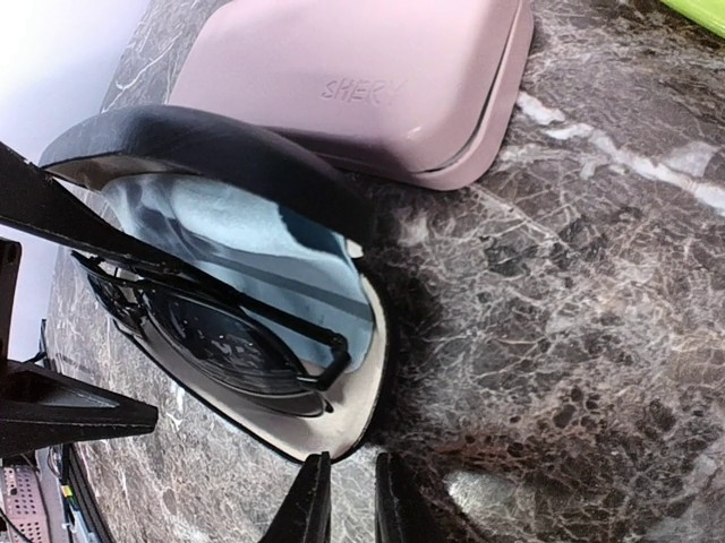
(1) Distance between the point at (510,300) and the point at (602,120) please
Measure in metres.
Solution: They're about 0.051 m apart.
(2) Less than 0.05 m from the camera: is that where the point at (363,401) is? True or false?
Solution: false
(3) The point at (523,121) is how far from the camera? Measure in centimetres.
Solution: Looks like 9.0 cm.
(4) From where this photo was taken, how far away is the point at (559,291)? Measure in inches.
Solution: Somewhere near 3.1 in.
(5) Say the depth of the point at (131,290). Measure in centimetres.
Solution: I'd say 11.0 cm.
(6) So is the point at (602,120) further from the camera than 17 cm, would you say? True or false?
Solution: false
